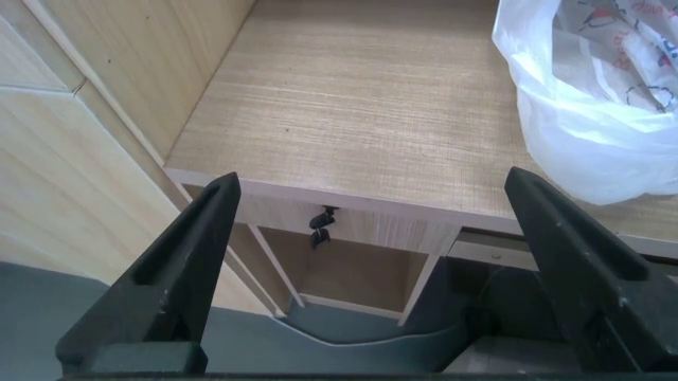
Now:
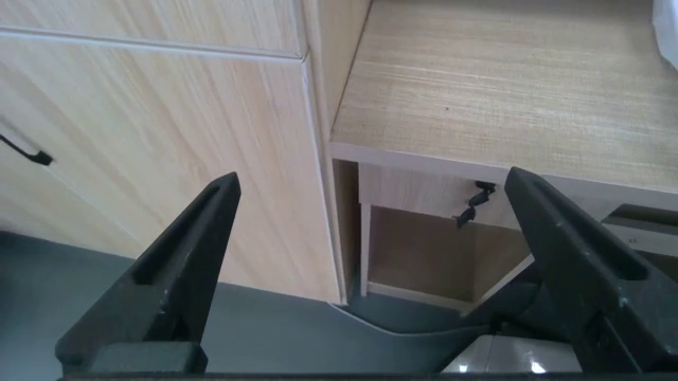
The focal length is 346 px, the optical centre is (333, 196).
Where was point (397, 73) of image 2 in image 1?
[249, 94]
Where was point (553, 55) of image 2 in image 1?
[409, 72]
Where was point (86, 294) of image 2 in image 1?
[28, 309]
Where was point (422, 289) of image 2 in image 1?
[352, 300]
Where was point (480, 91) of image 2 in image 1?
[325, 111]
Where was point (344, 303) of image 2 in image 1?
[281, 315]
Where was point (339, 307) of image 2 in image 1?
[278, 319]
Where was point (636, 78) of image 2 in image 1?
[484, 95]
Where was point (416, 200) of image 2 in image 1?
[281, 219]
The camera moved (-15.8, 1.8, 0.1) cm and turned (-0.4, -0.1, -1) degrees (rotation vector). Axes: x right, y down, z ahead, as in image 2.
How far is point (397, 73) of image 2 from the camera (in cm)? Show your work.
Same point in image 1: (249, 94)
Lens distortion: small
With the camera's turn undone = (249, 94) rotated by (0.4, 0.1, 1) degrees = (251, 90)
Parallax in x = 251 − 397 = -146 px
Pixels from centre = 251 − 333 = -82 px
Depth = (focal length × move right − pixels from centre × move ahead) / parallax = (346 × (-15.8) − (-82) × 0.1) / (-146) = (-5466.8 − (-8.2)) / (-146) = -5458.6 / (-146) = 37.4 cm
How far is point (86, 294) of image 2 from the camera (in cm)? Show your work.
Same point in image 1: (28, 309)
Lens distortion: small
With the camera's turn undone = (28, 309) rotated by (0.4, 0.1, 1) degrees = (28, 301)
Parallax in x = 28 − 86 = -58 px
Pixels from centre = 28 − 333 = -305 px
Depth = (focal length × move right − pixels from centre × move ahead) / parallax = (346 × (-15.8) − (-305) × 0.1) / (-58) = (-5466.8 − (-30.5)) / (-58) = -5436.3 / (-58) = 93.7 cm
